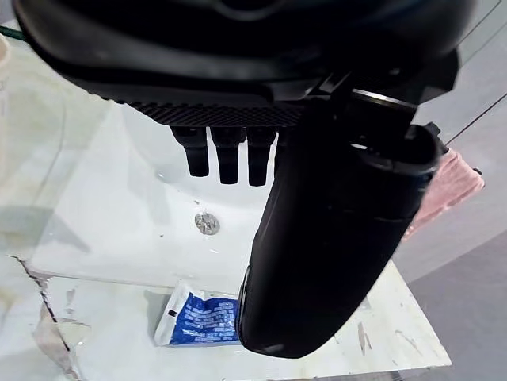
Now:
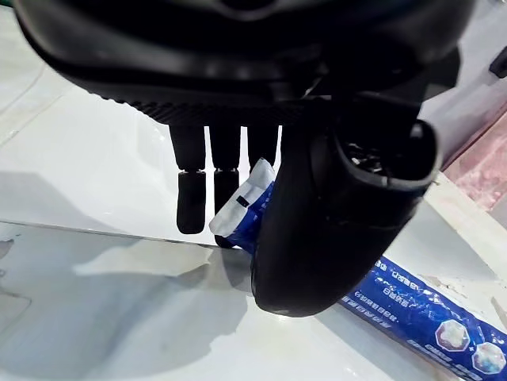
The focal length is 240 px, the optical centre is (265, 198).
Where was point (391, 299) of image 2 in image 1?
hidden
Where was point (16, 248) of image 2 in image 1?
[78, 295]
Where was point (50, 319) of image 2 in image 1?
[102, 337]
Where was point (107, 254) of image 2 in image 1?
[127, 297]
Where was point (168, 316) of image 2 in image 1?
[162, 335]
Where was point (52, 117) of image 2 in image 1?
[77, 180]
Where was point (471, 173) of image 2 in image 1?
hidden
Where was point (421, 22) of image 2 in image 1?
on the gripper
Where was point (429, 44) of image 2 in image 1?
on the gripper
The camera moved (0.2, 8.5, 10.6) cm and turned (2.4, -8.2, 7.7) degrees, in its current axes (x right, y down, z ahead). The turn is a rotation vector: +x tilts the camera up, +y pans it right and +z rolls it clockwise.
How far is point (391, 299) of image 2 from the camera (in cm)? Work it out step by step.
Match in image 1: hidden, so can't triangulate
Depth ≈ 12.5 cm
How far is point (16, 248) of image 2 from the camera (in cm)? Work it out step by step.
Match in image 1: (78, 295)
Lens distortion: small
Corrected for the turn = (78, 295) rotated by (-2.4, 8.2, -7.7) degrees = (139, 318)
Parallax in x = 139 - 16 = 123 px
Pixels from centre = 139 - 265 = -126 px
Depth = (focal length * move right - pixels from centre * move ahead) / parallax = (240 * 0.2 - (-126) * 10.6) / 123 = (48 - (-1335.6)) / 123 = 1383.6 / 123 = 11.2 cm
